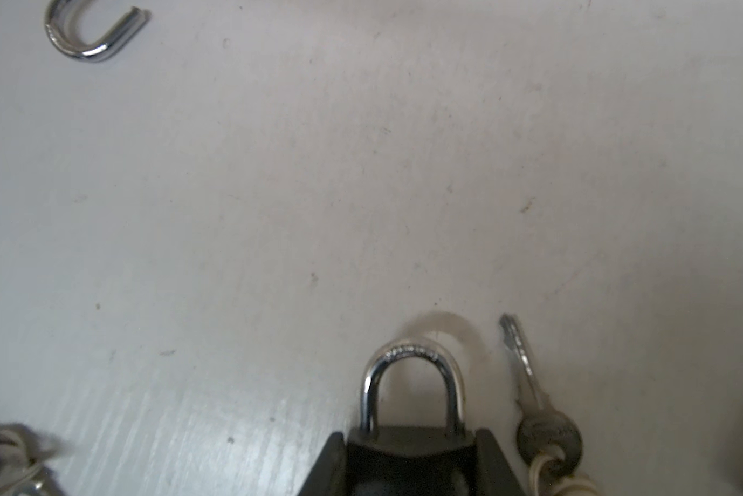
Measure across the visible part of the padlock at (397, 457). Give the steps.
Real span ≈ 3.0 cm
Opposite edges: (348, 457), (475, 457)
Apparent span = 475 − 348 = 127 px
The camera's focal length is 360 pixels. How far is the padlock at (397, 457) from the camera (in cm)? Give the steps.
Depth = focal length × real span / apparent span = 360 × 3.0 / 127 = 8.5 cm
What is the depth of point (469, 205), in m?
0.11
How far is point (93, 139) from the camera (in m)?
0.12
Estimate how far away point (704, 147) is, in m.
0.11
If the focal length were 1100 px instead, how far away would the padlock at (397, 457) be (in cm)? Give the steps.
Depth = focal length × real span / apparent span = 1100 × 3.0 / 127 = 26.0 cm
